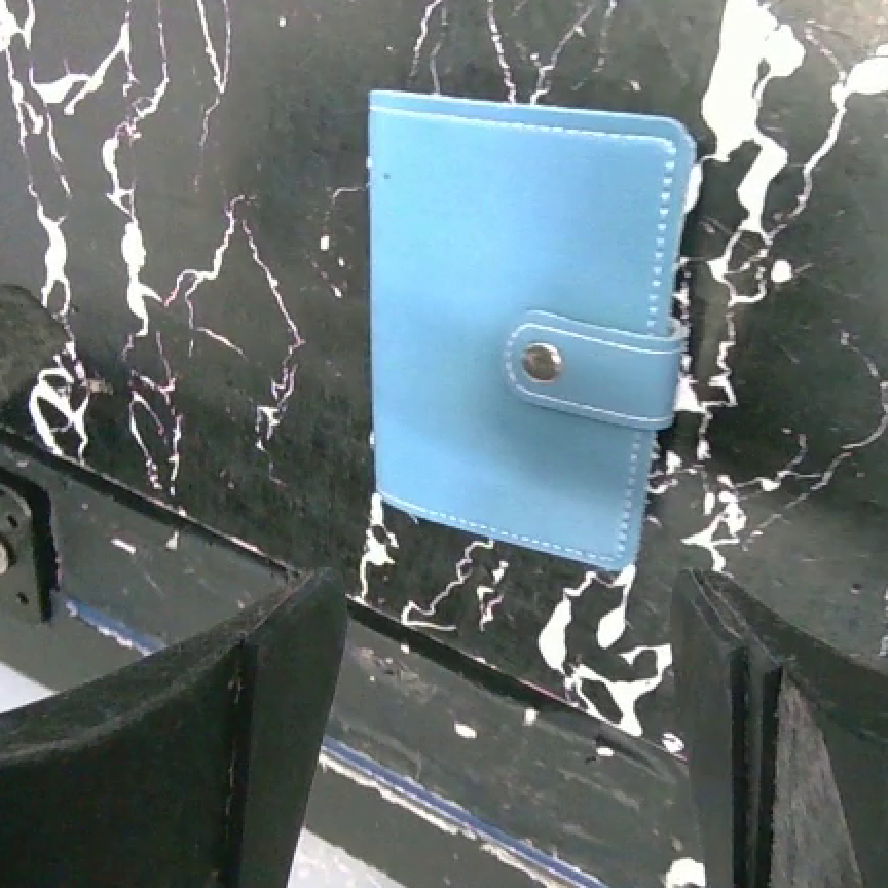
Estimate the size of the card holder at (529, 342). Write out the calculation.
Real size ≈ 10.2 cm
Opposite edges: (509, 540), (533, 105)
Size in pixels = sqrt((533 - 509)^2 + (540 - 105)^2) = 436 px
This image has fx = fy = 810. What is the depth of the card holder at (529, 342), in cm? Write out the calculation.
Distance = focal length * real size / size in pixels = 810 * 10.2 / 436 = 18.9 cm
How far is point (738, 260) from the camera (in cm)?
18.1
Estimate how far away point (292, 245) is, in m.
0.222
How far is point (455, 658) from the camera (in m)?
0.269
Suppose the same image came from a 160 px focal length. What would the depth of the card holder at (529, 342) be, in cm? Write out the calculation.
Distance = focal length * real size / size in pixels = 160 * 10.2 / 436 = 3.7 cm
